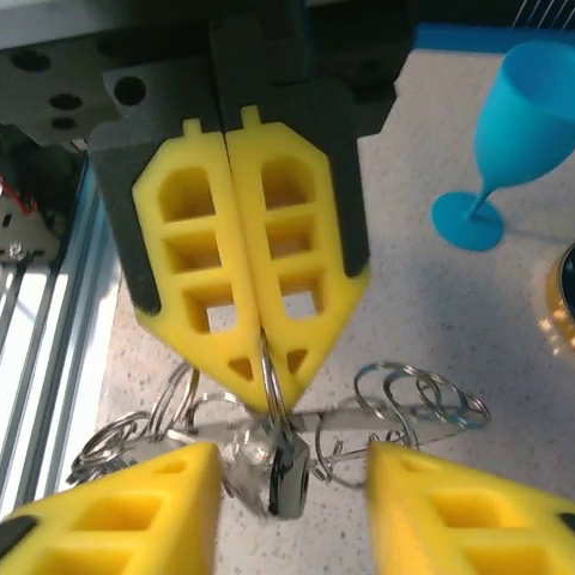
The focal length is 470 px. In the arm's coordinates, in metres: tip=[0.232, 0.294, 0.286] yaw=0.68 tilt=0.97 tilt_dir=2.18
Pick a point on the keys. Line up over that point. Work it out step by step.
Keys: at (285, 485)
Where the gripper would land: (286, 478)
Gap right in the picture ≈ 0.000 m
Gap up in the picture ≈ -0.001 m
Picture right, in the arm's axes = (cos(yaw), sin(yaw)) = (cos(0.68), sin(0.68)) = (0.778, 0.629)
Picture up, in the arm's axes = (-sin(yaw), cos(yaw)) = (-0.629, 0.778)
Move = gap right × picture right + gap up × picture up = 0.000 × (0.778, 0.629) + (-0.001) × (-0.629, 0.778) = (0.001, -0.001) m
Goal = tip + move = (0.232, 0.294) + (0.001, -0.001) = (0.233, 0.293) m
Distance to move = √(0.001² + (-0.001)²) = 0.001 m
Lined up already (within 0.02 m)? 0.001 < 0.02, so yes
